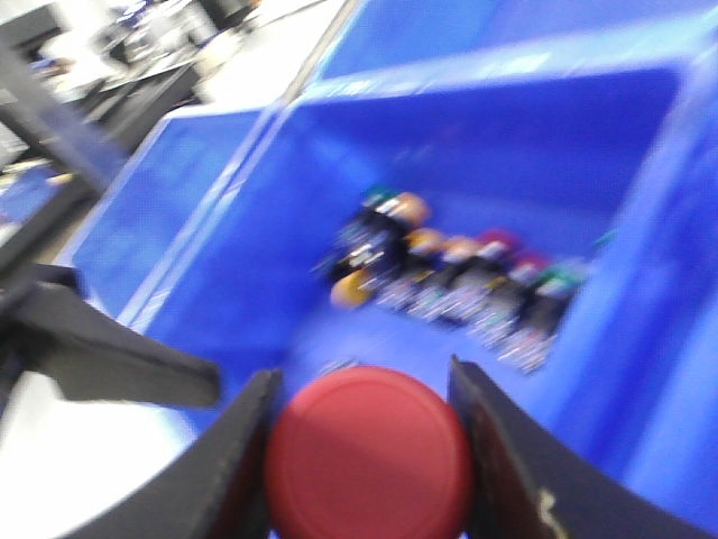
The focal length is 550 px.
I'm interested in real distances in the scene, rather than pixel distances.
**Compute the norm of the vector from the point at column 482, row 120 to the point at column 578, row 171. Tell me briefly.**
Straight line: 79 mm.

**How far into the scene is the point at column 488, row 371, counting from the camera? Tell me briefly.**
Maybe 450 mm.

**How far into the scene is the point at column 597, row 301, counting from the camera? Tell me briefly.**
Somewhere near 238 mm.

